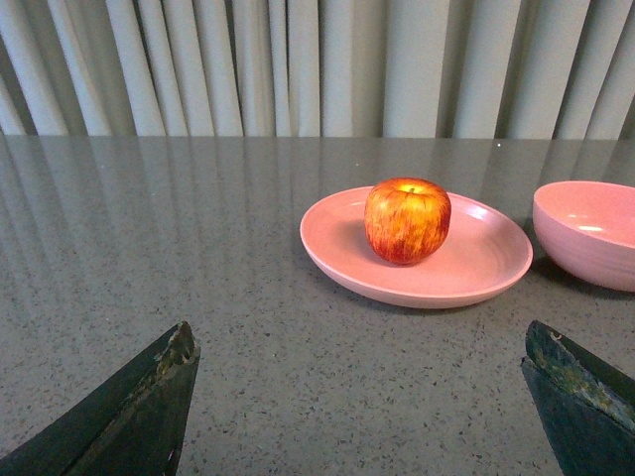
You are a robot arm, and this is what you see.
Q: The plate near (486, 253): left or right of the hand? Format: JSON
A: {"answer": "right"}
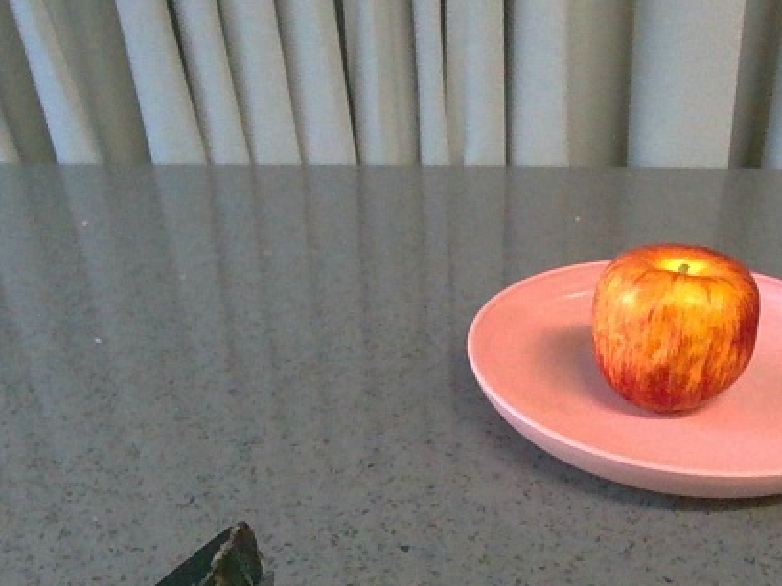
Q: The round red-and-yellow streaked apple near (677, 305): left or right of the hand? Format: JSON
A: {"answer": "right"}
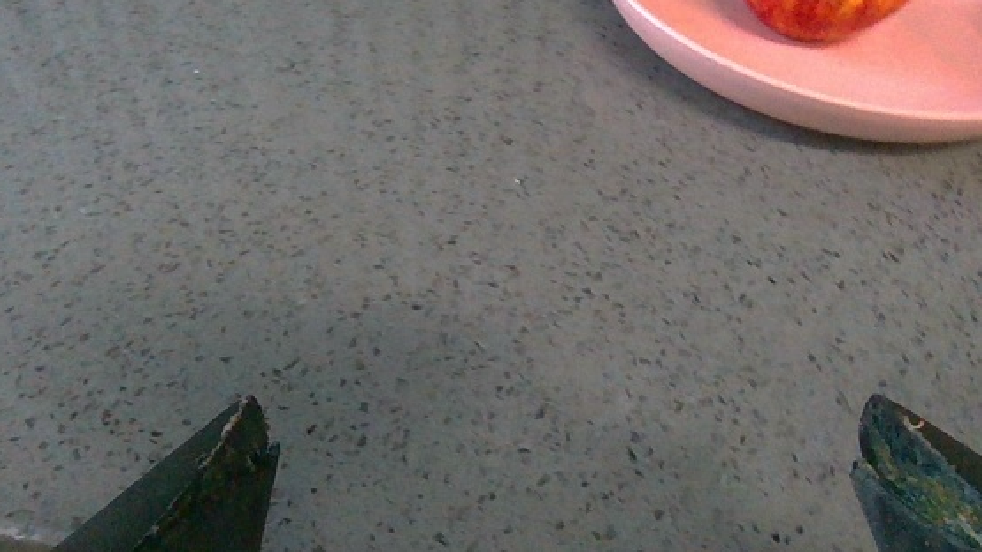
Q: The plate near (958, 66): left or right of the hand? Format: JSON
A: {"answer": "right"}
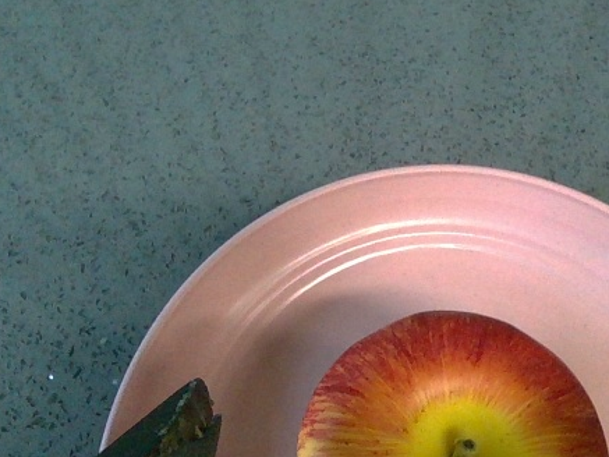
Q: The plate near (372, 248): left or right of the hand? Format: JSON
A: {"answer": "left"}
